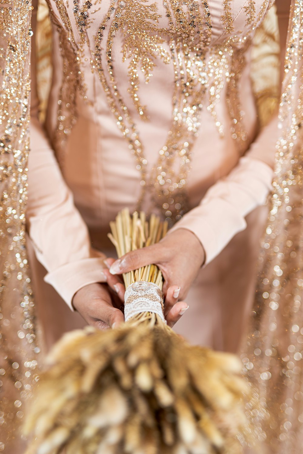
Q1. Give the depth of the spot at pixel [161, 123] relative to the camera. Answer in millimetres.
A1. Approximately 885 mm

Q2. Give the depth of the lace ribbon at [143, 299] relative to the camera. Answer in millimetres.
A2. Approximately 667 mm

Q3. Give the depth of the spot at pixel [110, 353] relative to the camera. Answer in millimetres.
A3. Approximately 511 mm

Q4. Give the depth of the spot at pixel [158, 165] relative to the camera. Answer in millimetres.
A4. Approximately 909 mm

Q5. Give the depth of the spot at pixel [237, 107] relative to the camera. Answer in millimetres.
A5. Approximately 924 mm

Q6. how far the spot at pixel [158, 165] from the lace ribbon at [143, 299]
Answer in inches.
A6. Approximately 12.2 in

